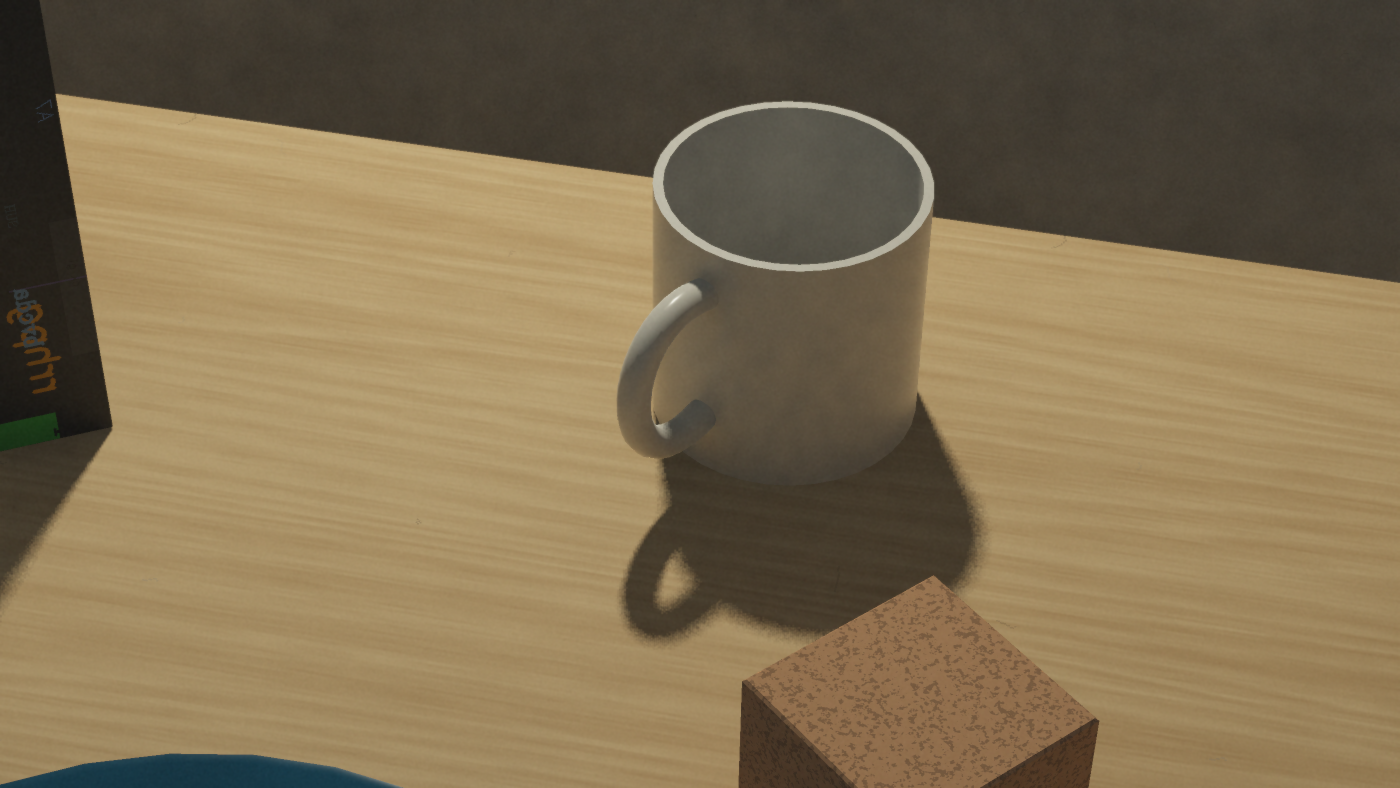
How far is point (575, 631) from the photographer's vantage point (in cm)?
77.8

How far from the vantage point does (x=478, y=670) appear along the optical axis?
2.513ft

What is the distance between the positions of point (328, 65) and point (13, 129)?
1.774 feet

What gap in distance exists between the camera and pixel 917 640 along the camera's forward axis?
0.674 metres

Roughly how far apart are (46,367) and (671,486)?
0.189m

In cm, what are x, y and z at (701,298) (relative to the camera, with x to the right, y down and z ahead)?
(0.0, -2.7, 77.9)

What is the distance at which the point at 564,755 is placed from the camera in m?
0.743

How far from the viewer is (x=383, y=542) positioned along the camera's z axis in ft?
2.637

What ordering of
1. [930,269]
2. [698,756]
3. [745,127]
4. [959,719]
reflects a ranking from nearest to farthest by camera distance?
[959,719] < [698,756] < [745,127] < [930,269]

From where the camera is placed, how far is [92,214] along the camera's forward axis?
0.920 meters

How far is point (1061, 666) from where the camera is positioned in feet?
2.527

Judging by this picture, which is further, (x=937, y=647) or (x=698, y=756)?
(x=698, y=756)

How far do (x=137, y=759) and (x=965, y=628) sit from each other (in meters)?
0.217

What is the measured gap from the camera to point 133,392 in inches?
33.55

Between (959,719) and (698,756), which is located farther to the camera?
(698,756)

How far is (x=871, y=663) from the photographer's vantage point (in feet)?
2.192

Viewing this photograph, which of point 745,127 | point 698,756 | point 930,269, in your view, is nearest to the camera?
point 698,756

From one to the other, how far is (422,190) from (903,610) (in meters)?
0.314

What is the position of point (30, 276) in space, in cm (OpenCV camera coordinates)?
(-19.4, -3.4, 79.3)

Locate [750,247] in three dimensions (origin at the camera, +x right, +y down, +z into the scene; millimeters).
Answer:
(16, -46, 863)

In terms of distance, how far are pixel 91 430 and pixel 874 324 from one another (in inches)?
9.55

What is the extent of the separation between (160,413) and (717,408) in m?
0.175

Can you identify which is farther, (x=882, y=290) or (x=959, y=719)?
(x=882, y=290)
